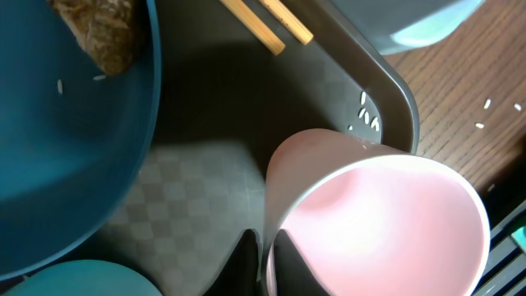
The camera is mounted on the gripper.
1. Report the distance the blue plate @ 76,135 lies ahead of the fingertips along the gripper's heading. I need it in m.
~0.062 m
2. Estimate the sideways and vertical offset of the blue plate @ 76,135 from the gripper's line of sight. I need it in m.
0.103 m to the left, 0.015 m up
